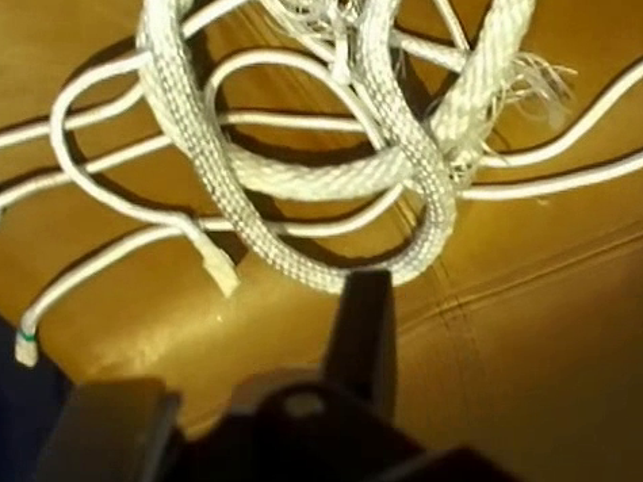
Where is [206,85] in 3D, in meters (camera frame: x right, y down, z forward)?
(-0.052, -0.073, 0.476)

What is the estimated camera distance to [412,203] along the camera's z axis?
50.2 centimetres

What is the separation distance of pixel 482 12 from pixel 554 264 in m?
0.133

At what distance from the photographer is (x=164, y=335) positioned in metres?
0.563

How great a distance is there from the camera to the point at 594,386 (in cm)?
44.6

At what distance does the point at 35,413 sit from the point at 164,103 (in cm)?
130.1

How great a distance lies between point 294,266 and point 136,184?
0.087 metres

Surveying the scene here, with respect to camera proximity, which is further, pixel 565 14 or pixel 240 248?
pixel 240 248

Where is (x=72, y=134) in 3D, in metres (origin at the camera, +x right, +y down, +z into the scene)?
(-0.116, -0.051, 0.499)

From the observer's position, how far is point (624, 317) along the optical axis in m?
0.453

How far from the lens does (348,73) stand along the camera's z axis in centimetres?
46.2

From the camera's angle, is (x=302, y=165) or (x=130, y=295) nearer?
(x=302, y=165)

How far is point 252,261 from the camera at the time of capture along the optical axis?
1.746 ft

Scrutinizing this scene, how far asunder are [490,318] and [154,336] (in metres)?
0.185

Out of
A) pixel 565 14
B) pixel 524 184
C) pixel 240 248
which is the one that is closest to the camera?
pixel 565 14

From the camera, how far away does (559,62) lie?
438 millimetres

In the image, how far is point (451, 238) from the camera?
1.662 feet

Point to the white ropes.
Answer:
(378, 33)
